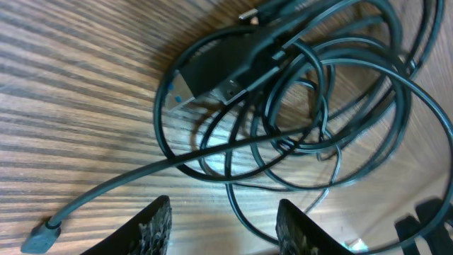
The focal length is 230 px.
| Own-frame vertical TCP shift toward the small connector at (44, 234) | Down. |
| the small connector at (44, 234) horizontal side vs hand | Left. |
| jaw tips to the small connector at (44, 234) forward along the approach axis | 9 millimeters. |
